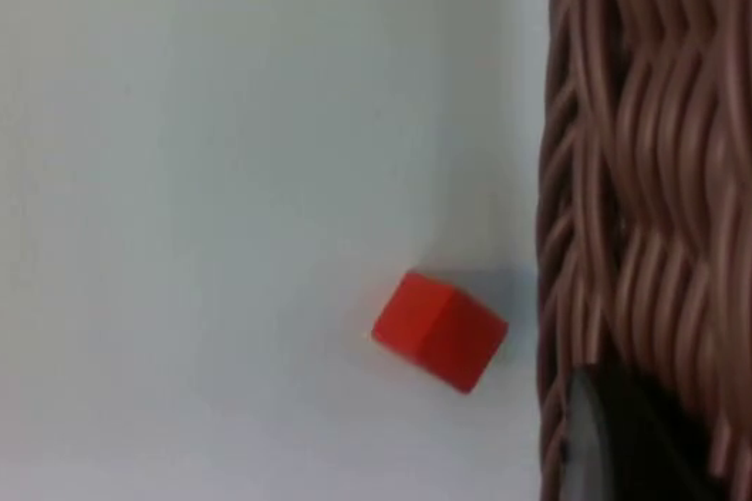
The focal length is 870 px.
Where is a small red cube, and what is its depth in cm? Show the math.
Pixel: (437, 330)
Edge pixels: (390, 298), (491, 359)
Size in pixels = √((491 − 390)² + (359 − 298)²) = 118 px
True size ≈ 4.2 cm
Depth = focal length × true size ÷ size in pixels = 870 × 4.2 ÷ 118 = 31.0 cm
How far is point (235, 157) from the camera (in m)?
0.297
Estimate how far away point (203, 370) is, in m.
0.298
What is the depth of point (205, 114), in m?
0.291
